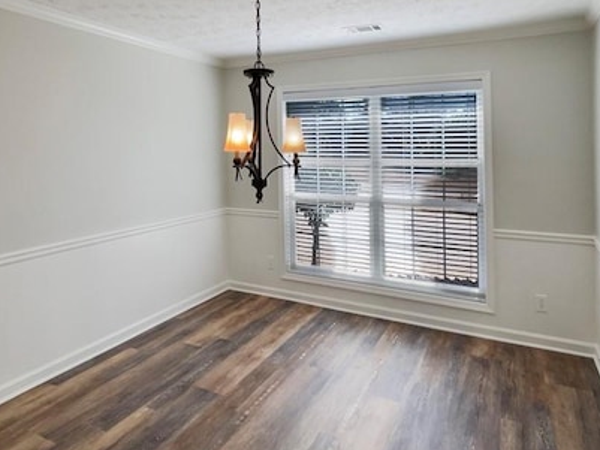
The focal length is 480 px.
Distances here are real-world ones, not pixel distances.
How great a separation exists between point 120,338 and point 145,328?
11.8 inches

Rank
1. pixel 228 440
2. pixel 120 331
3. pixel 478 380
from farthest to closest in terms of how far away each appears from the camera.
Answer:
pixel 120 331 → pixel 478 380 → pixel 228 440

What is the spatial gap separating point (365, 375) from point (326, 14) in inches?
97.0

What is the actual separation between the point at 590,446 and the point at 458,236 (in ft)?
6.63

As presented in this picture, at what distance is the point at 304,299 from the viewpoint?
16.0 ft

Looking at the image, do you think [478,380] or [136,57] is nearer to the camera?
[478,380]

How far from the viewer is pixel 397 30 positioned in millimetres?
3868

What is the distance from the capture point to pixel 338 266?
4.78 m

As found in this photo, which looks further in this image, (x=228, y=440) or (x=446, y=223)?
(x=446, y=223)

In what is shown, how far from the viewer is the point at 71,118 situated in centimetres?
337

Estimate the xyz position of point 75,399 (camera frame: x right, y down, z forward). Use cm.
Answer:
(-142, 111, 288)

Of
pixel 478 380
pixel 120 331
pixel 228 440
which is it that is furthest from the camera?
pixel 120 331

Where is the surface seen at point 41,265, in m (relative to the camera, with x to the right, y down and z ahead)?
(-1.75, 0.28, 3.15)

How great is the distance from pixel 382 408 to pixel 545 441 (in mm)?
860

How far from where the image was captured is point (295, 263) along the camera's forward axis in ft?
16.4

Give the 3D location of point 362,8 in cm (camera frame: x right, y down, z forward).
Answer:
(39, -138, 329)

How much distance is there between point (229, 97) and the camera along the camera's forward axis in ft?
16.7

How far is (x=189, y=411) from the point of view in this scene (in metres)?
2.76

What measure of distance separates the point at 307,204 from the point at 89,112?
2208 mm

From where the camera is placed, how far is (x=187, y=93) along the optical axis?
15.0 feet

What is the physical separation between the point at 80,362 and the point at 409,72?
349 centimetres

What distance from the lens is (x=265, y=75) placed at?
241 cm
